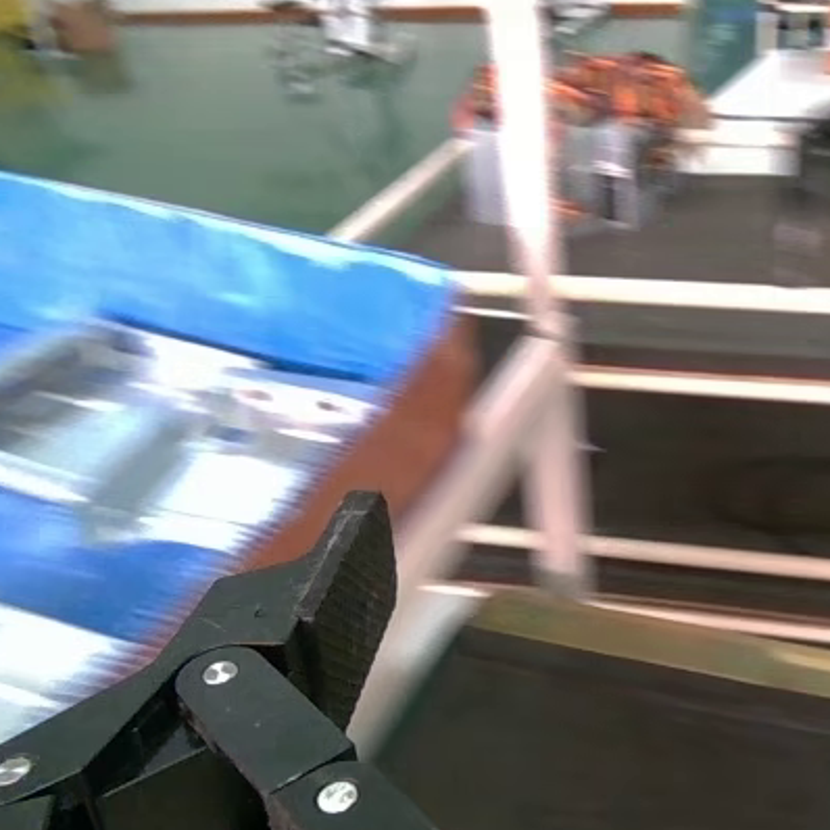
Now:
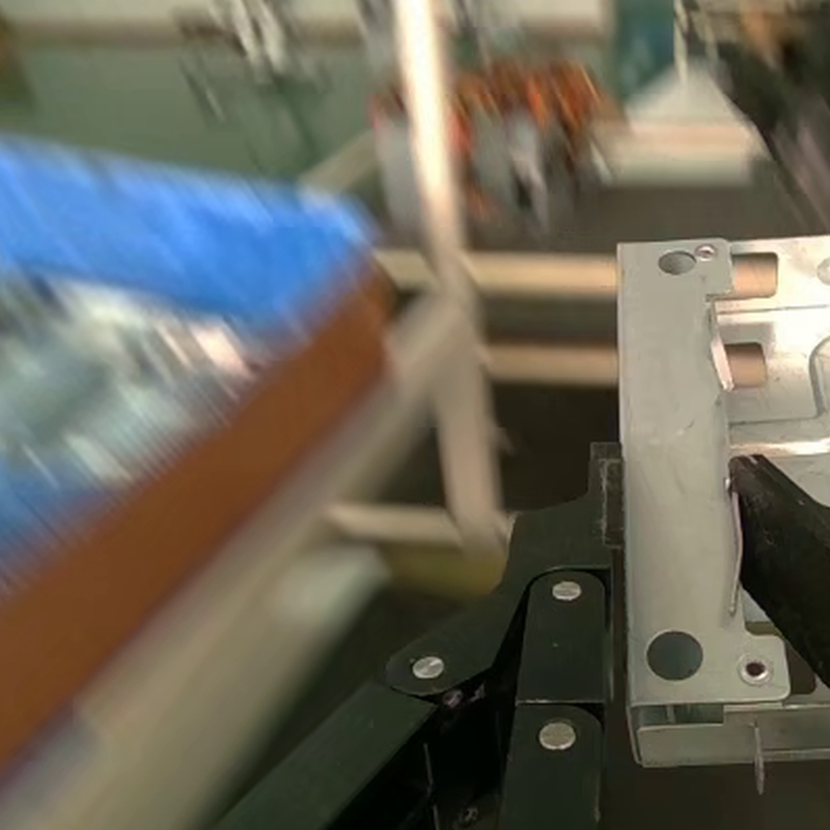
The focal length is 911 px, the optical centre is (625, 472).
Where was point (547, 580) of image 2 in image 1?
on the gripper
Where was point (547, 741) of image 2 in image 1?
on the gripper
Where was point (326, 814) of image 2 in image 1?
on the gripper
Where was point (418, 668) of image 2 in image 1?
on the gripper
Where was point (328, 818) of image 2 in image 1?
on the gripper
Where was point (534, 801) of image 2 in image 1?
on the gripper
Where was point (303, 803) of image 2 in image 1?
on the gripper
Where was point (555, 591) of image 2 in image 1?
on the gripper
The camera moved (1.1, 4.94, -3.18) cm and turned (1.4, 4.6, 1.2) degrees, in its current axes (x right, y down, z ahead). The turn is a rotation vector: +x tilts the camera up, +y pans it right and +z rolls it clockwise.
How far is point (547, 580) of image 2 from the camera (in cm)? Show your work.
Same point in image 1: it moves with the camera, so can't triangulate
Estimated depth ≈ 12.7 cm
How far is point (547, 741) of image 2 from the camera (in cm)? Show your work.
Same point in image 1: it moves with the camera, so can't triangulate
Estimated depth ≈ 9.7 cm
